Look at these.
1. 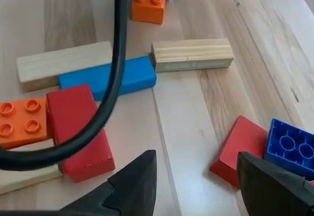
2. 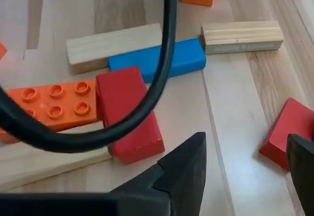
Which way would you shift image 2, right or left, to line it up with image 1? left
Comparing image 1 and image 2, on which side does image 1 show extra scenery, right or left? right
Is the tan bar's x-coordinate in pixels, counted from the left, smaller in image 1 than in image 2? yes
